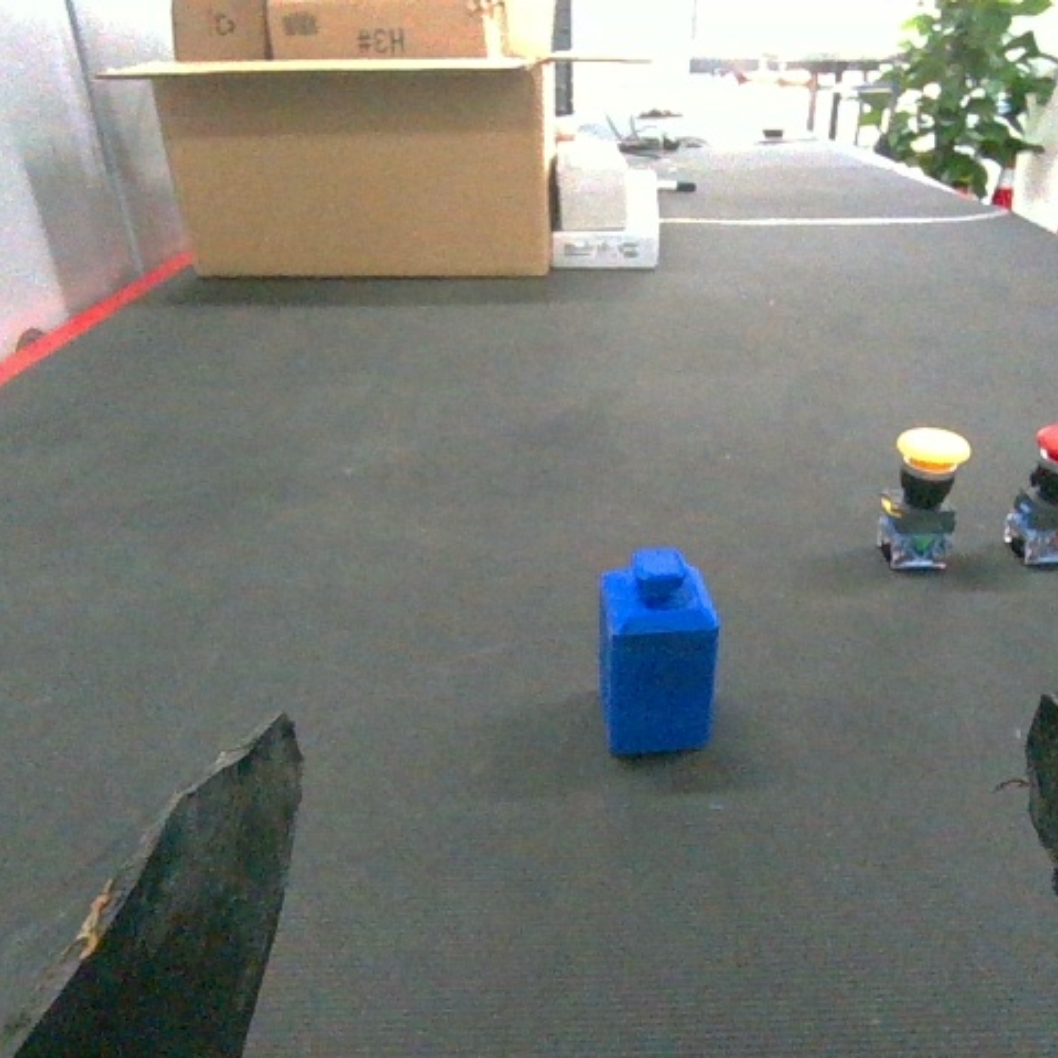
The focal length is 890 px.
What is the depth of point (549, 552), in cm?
55.9
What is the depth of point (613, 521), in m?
0.591
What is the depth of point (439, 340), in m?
0.924
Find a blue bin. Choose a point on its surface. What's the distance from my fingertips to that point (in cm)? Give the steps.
Where the fingertips would meet: pixel (659, 752), depth ≈ 10.0 cm
Blue bin: pixel (657, 611), depth ≈ 37.4 cm
Forward = object depth - fingertip depth = 37.4 - 10.0 = 27.4 cm
Right of the fingertips ≈ 2.3 cm
Down from the fingertips ≈ 0.2 cm
Distance = √(forward² + right² + down²) = √(27.4² + 2.3² + 0.2²) = 27.5 cm
